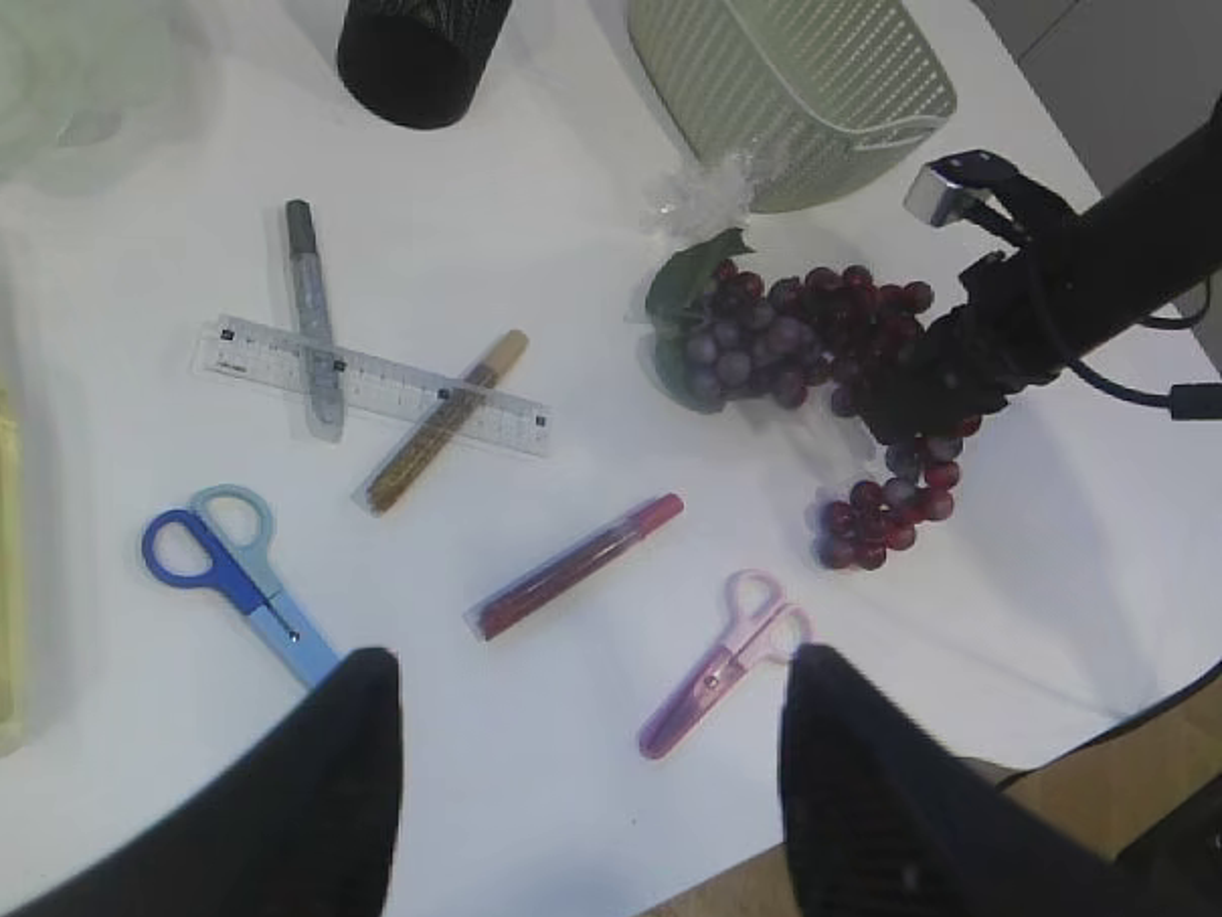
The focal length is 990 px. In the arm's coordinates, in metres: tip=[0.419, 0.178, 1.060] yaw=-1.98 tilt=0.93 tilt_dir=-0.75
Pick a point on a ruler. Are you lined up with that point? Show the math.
Ruler: at (239, 349)
Going straight down, the gripper lands at: (241, 887)
Gap right in the image ≈ -0.039 m
Gap up in the image ≈ 0.220 m
Image right, in the arm's axes = (cos(yaw), sin(yaw)) = (cos(-1.98), sin(-1.98)) = (-0.398, -0.917)
Image up, in the arm's axes = (-sin(yaw), cos(yaw)) = (0.917, -0.398)
Move = gap right * image right + gap up * image up = -0.039 * (-0.398, -0.917) + 0.220 * (0.917, -0.398) = (0.217, -0.052) m
New position = tip + move = (0.419, 0.178) + (0.217, -0.052) = (0.636, 0.126) m
Length of the move = sqrt(0.217^2 + (-0.052)^2) = 0.223 m
Lined up (within 0.02 m)? 0.223 >= 0.02, so no
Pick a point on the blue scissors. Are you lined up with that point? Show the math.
Blue scissors: at (239, 571)
Going straight down, the gripper lands at: (241, 887)
Gap right in the image ≈ -0.022 m
Gap up in the image ≈ 0.118 m
Image right, in the arm's axes = (cos(yaw), sin(yaw)) = (cos(-1.98), sin(-1.98)) = (-0.398, -0.917)
Image up, in the arm's axes = (-sin(yaw), cos(yaw)) = (0.917, -0.398)
Move = gap right * image right + gap up * image up = -0.022 * (-0.398, -0.917) + 0.118 * (0.917, -0.398) = (0.117, -0.027) m
New position = tip + move = (0.419, 0.178) + (0.117, -0.027) = (0.536, 0.151) m
Length of the move = sqrt(0.117^2 + (-0.027)^2) = 0.120 m
Lined up (within 0.02 m)? 0.120 >= 0.02, so no
